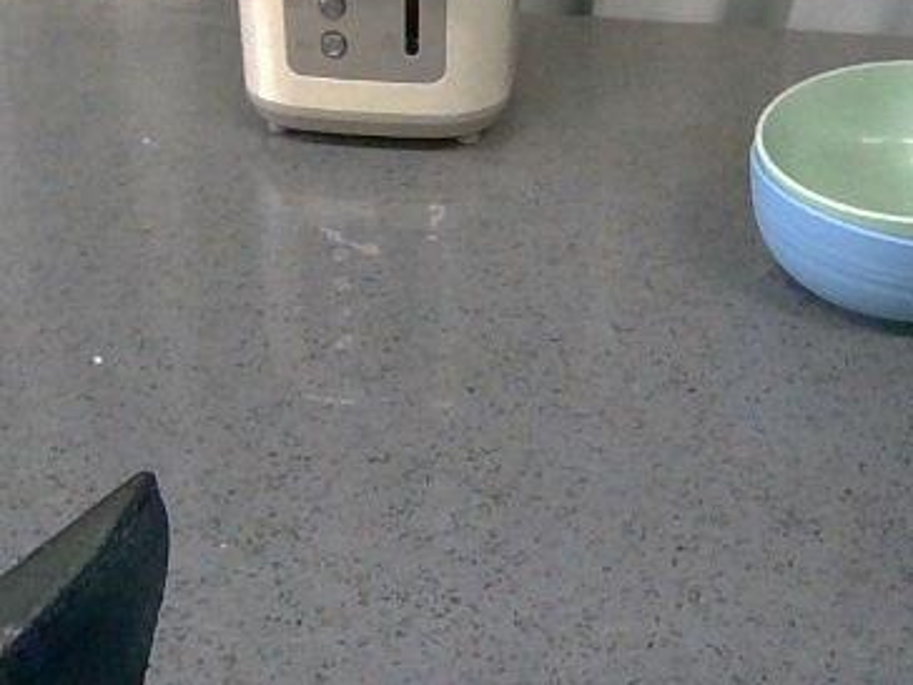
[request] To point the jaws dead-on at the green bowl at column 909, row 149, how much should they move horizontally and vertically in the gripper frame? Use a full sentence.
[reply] Aligning the claw with the green bowl at column 909, row 149 in gripper coordinates takes 19.7 centimeters to the right and 10.6 centimeters down.
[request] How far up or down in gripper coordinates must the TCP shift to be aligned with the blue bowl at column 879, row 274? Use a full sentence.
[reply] In gripper coordinates, the vertical correction needed to align with the blue bowl at column 879, row 274 is 11.6 centimeters down.
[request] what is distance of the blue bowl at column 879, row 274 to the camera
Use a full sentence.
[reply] Seen from the camera, the blue bowl at column 879, row 274 lies at a depth of 38.7 centimeters.
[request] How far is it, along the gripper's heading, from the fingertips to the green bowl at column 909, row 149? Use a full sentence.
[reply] Along the gripper's pointing direction, the green bowl at column 909, row 149 lies ahead of the fingertips by 37.1 centimeters.
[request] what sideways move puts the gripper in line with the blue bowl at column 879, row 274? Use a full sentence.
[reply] The lateral offset of the blue bowl at column 879, row 274 from the gripper fingertips is 14.6 centimeters to the right.
